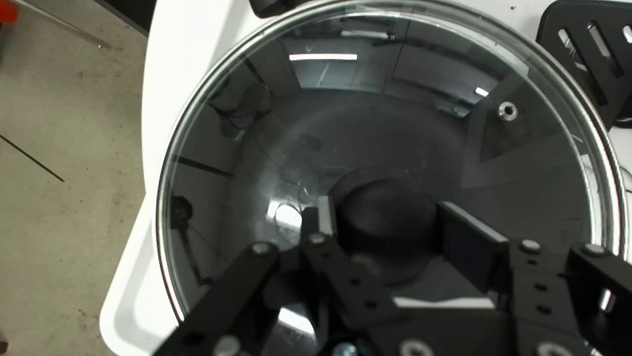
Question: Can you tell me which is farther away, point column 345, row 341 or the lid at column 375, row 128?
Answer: The lid at column 375, row 128

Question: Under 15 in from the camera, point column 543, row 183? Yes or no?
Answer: Yes

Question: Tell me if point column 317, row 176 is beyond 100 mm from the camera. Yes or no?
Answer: Yes

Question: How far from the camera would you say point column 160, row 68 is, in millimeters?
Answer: Around 336 mm

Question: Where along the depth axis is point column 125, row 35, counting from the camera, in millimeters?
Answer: Around 1100 mm

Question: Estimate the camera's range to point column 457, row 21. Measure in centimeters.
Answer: Around 19.0 cm

